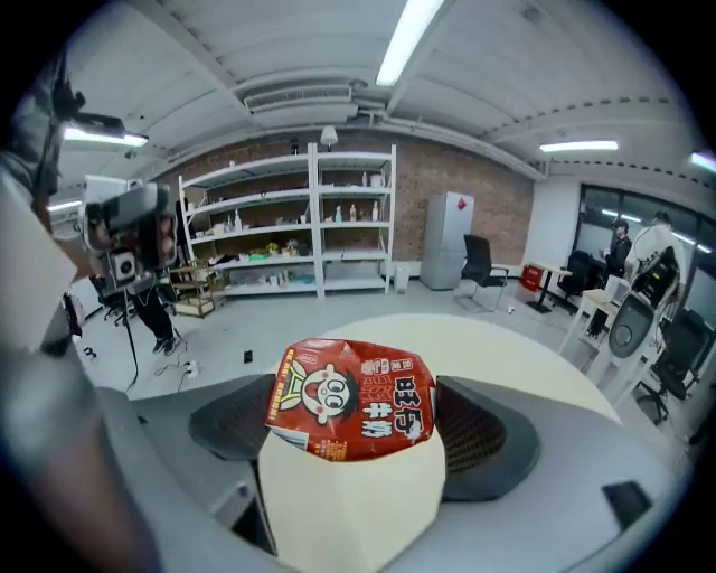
Operator: Taking depth into account, what's the distance between the point at (397,209) and the point at (404,282)?
Robot: around 1.27m
Operator: For this image, determine the depth of the point at (435,204).
Robot: around 2.35m
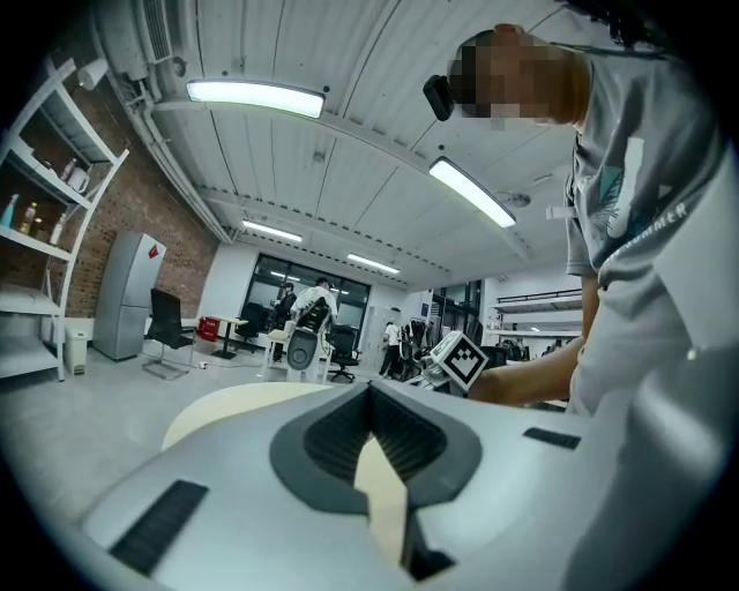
Operator: Taking depth into account, what's the distance between the point at (234,350) and the point at (255,169)?
Robot: around 3.63m
Operator: For this image, determine the depth of the point at (314,276).
Robot: around 4.67m
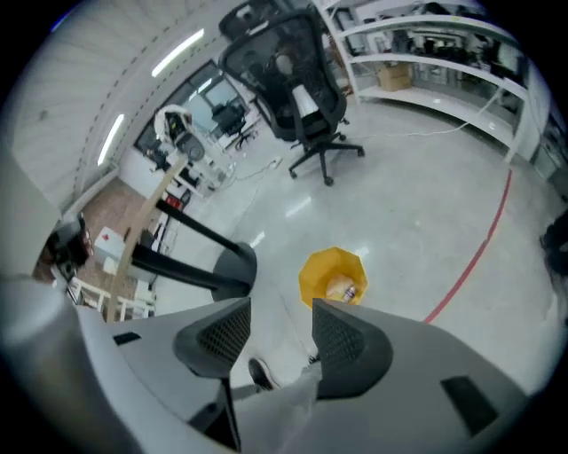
Operator: Taking depth into account, what's the distance between the point at (297,304) and the point at (254,192)?
Robot: around 1.27m
Operator: For this image, determine the depth of the point at (232,213).
Robot: around 1.59m
